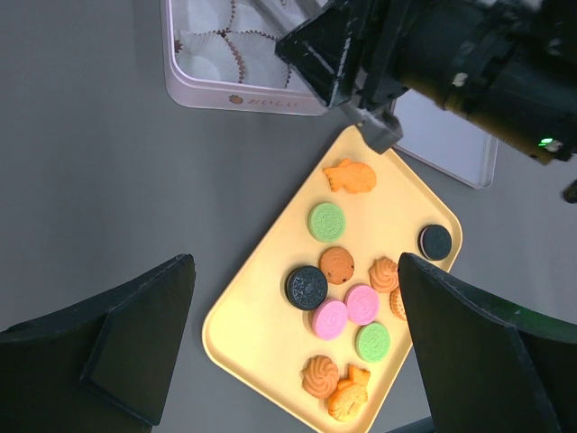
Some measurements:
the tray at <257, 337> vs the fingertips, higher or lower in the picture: lower
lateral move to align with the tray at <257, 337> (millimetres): 37 left
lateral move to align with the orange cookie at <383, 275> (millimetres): 102 right
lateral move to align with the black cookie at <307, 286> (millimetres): 13 right
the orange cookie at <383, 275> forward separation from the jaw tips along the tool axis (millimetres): 129
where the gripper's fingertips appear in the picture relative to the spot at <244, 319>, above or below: above
